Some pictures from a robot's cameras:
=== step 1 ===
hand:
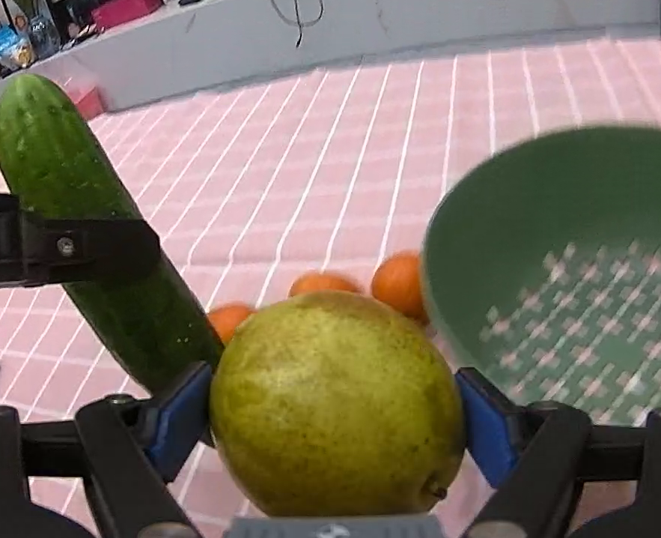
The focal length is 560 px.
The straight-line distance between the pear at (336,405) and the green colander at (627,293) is 25 centimeters.
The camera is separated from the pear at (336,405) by 11 centimeters.
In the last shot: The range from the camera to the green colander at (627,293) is 29 centimeters.
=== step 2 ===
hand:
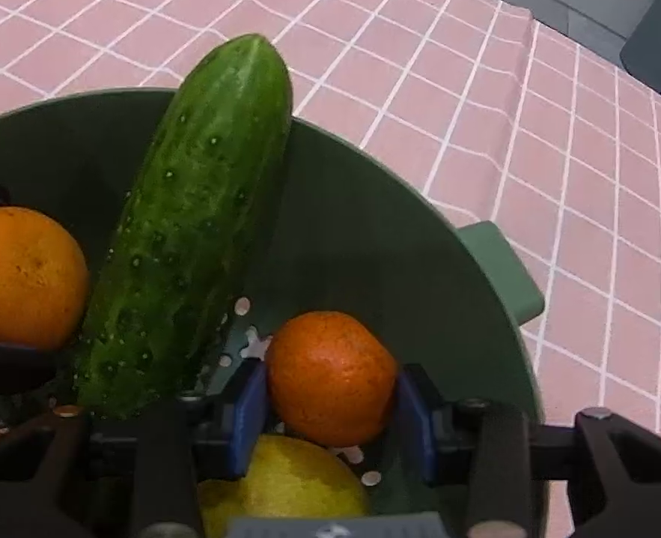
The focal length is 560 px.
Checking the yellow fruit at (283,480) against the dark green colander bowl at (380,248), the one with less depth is the yellow fruit.
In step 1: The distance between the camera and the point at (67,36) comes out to 206 centimeters.
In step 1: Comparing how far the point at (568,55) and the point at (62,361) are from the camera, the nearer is the point at (62,361).
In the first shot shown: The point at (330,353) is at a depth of 11 centimeters.
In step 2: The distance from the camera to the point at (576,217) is 29 centimeters.
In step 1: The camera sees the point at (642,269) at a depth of 29 centimeters.
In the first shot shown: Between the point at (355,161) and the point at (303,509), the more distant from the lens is the point at (355,161).
